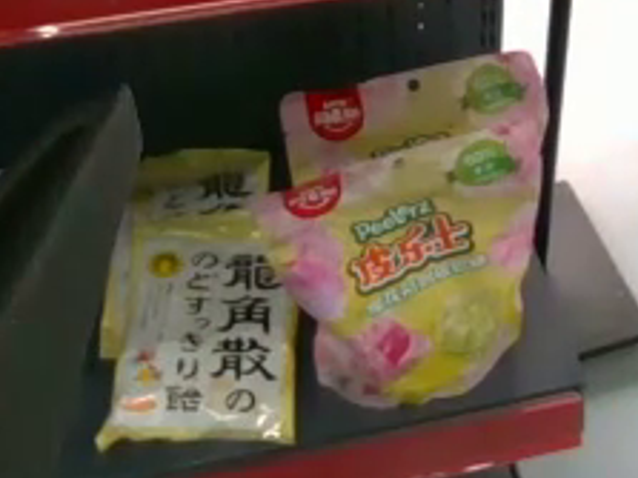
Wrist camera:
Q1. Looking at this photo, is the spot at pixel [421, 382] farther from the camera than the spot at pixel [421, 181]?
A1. Yes.

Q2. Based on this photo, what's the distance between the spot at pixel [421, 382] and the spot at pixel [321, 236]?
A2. 15.5 cm.

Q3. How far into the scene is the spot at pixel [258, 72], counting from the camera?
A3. 82.6 cm.

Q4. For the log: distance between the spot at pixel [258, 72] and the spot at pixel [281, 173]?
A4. 9.4 cm.

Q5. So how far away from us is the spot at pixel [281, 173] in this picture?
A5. 85.6 cm.

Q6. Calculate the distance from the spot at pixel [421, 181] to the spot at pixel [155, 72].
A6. 32.9 cm.

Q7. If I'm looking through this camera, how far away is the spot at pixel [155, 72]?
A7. 81.3 cm.

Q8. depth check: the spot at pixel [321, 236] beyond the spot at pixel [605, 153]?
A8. No.

